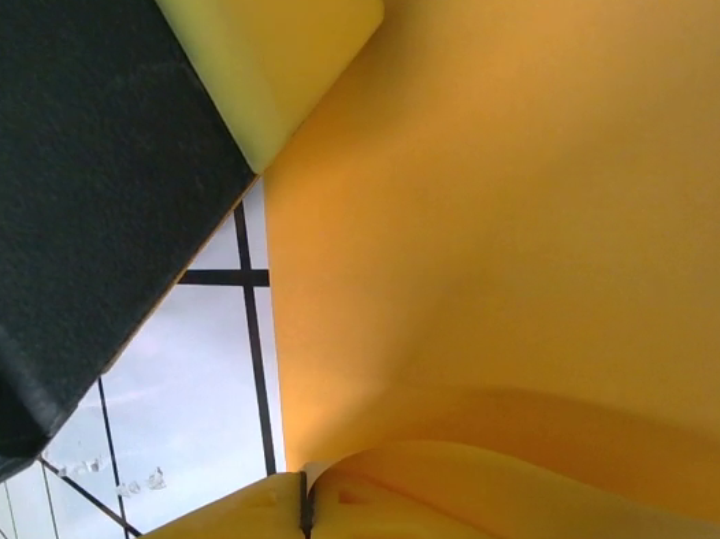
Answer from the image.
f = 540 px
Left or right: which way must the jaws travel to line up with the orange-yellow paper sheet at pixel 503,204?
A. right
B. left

A. right

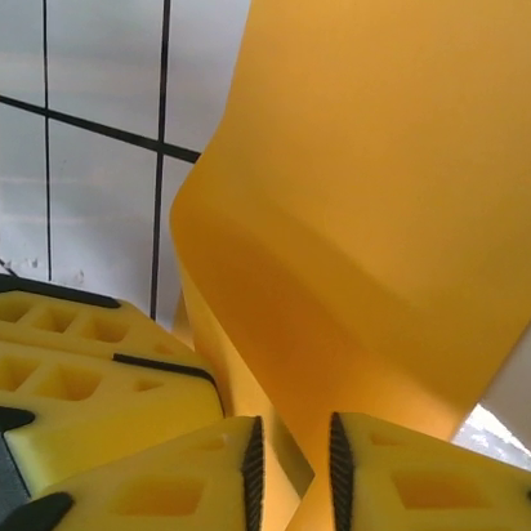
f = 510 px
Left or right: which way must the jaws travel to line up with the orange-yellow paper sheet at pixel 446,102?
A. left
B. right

B. right

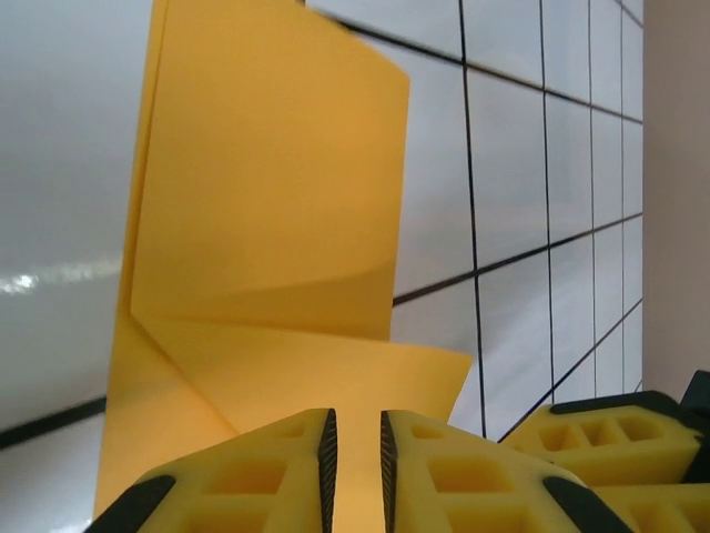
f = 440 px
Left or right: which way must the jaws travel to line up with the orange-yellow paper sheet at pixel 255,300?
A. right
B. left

B. left

